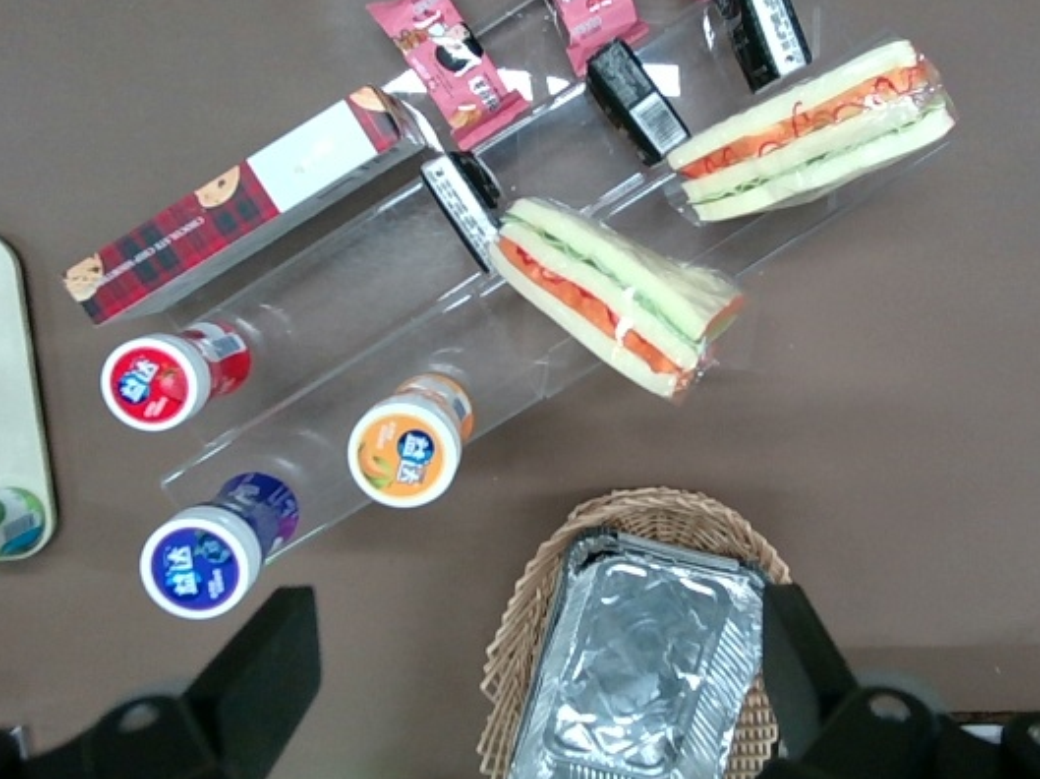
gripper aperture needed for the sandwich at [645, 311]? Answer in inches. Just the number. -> 2.2
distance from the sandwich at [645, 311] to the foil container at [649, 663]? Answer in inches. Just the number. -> 13.5
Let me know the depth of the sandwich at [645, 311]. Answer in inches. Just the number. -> 14.4
